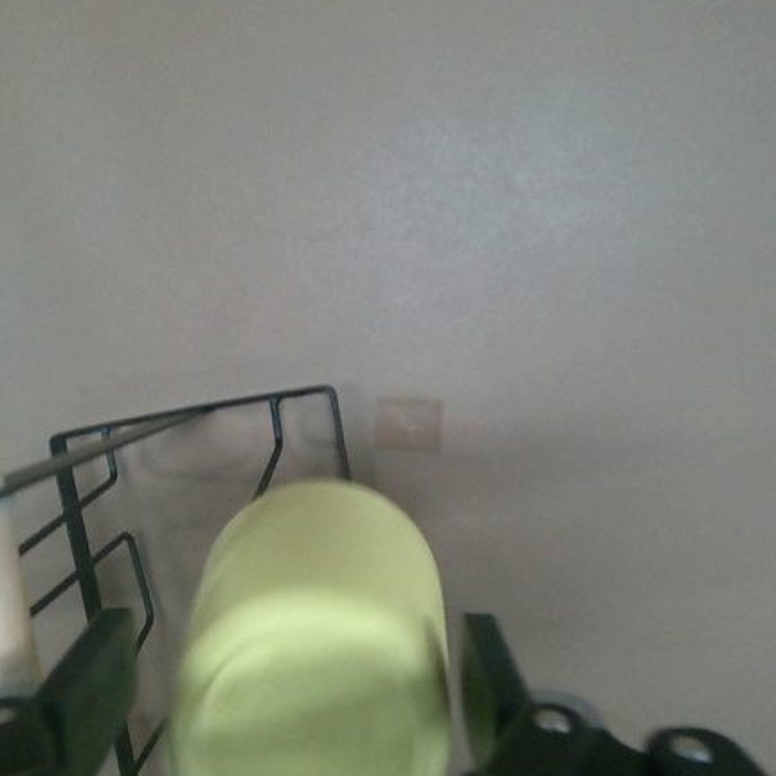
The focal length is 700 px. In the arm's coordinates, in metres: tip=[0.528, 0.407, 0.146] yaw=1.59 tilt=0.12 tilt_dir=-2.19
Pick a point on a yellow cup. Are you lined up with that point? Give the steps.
Yellow cup: pixel (310, 699)
Going straight down, the gripper lands at: (302, 639)
Offset right in the image ≈ 0.008 m
Offset up in the image ≈ 0.006 m (measured parallel to the ground, though from here the point appears below the landing spot)
Image right, in the arm's axes = (cos(yaw), sin(yaw)) = (cos(1.59), sin(1.59)) = (-0.019, 1.000)
Image up, in the arm's axes = (-sin(yaw), cos(yaw)) = (-1.000, -0.019)
Move = offset right · image right + offset up · image up = 0.008 · (-0.019, 1.000) + 0.006 · (-1.000, -0.019) = (-0.006, 0.008) m
Goal = tip + move = (0.528, 0.407) + (-0.006, 0.008) = (0.522, 0.415) m
Length of the move = √((-0.006)² + 0.008²) = 0.010 m
Lined up (within 0.02 m)? 0.010 < 0.02, so yes
